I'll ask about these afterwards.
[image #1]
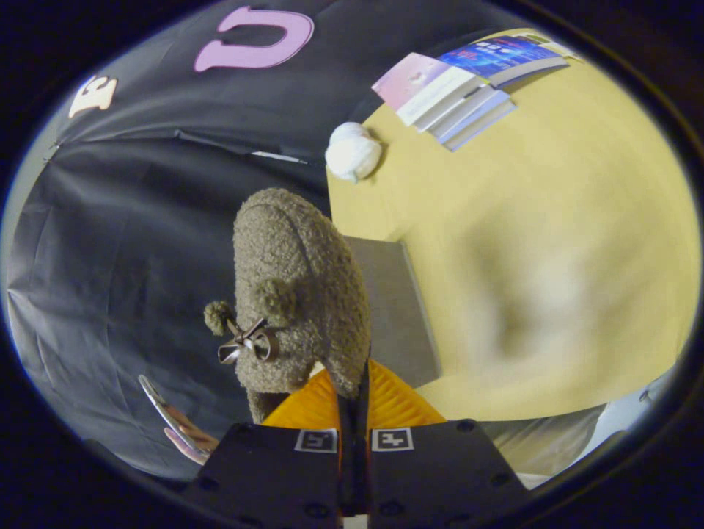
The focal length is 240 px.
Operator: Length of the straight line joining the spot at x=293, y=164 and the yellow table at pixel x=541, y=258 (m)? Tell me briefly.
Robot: ~0.873 meters
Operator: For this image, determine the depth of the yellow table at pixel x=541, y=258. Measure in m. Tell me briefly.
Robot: Its depth is about 0.228 meters.
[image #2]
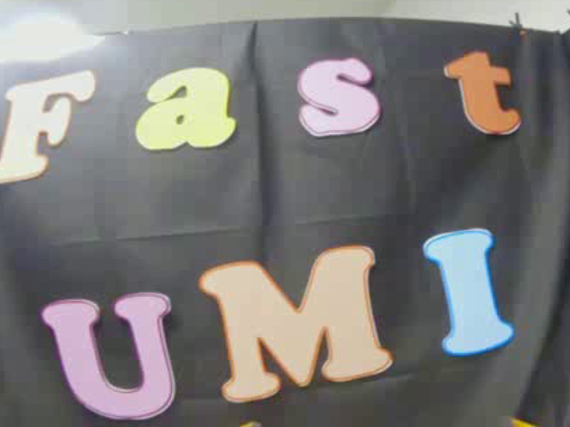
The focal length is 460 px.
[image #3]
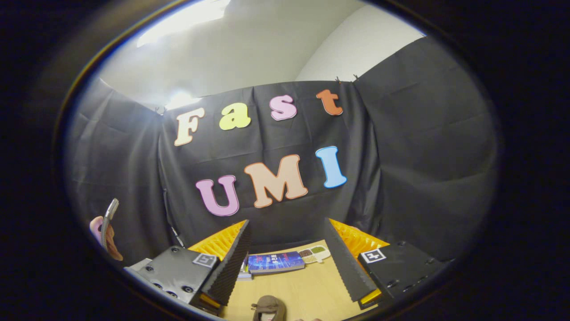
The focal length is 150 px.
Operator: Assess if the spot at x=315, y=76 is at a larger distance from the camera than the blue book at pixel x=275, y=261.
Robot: yep
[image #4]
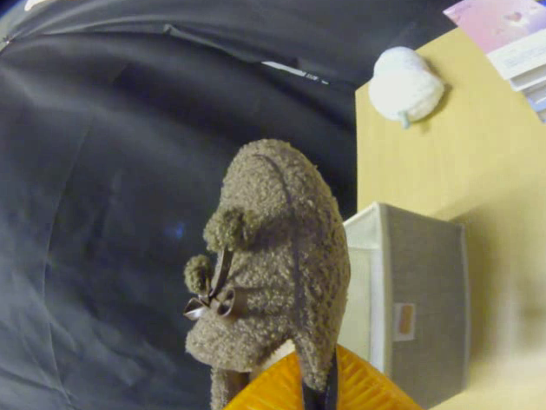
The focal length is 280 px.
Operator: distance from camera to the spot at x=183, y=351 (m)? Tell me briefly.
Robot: Somewhere near 0.485 meters.
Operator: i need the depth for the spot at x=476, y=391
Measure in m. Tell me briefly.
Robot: I'd say 0.209 meters.
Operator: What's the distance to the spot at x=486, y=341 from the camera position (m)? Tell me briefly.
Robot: Its depth is about 0.233 meters.
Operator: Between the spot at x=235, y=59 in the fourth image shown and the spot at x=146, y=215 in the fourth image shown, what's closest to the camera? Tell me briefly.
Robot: The spot at x=146, y=215 in the fourth image shown is nearer the lens.
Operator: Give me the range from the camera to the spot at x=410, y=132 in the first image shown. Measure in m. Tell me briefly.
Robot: Close to 0.442 meters.
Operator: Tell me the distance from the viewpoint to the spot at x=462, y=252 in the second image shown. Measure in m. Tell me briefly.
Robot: The depth is 0.941 meters.
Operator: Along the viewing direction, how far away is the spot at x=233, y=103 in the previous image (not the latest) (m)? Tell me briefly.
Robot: Depth: 0.998 meters.
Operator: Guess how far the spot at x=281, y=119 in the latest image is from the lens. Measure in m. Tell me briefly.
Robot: About 0.739 meters from the camera.
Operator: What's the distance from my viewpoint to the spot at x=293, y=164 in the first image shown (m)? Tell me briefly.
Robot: That's 0.836 meters.
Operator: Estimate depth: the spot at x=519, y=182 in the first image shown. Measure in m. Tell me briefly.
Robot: Maybe 0.253 meters.
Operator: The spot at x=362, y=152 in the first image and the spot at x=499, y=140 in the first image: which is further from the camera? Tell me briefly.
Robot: It's the spot at x=362, y=152 in the first image.
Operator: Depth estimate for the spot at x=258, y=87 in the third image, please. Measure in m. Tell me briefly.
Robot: Maybe 1.032 meters.
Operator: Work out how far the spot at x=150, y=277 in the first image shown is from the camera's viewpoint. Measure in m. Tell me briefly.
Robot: I'd say 0.447 meters.
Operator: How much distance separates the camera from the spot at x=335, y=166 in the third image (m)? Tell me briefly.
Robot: Its depth is about 0.951 meters.
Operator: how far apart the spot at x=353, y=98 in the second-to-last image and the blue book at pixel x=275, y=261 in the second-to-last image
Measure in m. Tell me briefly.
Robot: Roughly 1.374 meters in a straight line.
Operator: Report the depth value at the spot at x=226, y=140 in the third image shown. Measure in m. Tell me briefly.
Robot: Depth: 0.944 meters.
